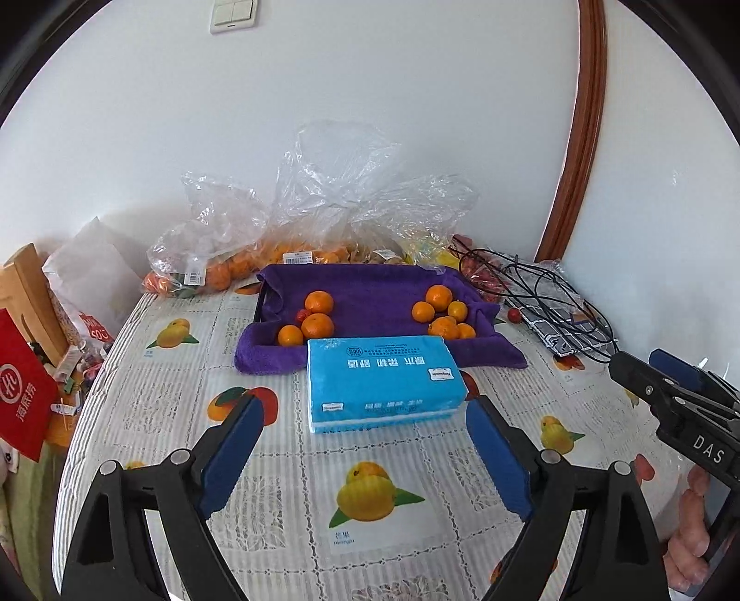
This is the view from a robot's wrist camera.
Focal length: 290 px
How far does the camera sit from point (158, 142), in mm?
368 millimeters.
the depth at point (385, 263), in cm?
50.6 centimeters.
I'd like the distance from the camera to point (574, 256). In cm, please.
60.0 centimeters.
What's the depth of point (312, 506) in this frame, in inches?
8.2 inches.
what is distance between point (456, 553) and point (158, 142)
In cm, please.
76.8 centimeters.
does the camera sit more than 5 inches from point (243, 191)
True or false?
True.
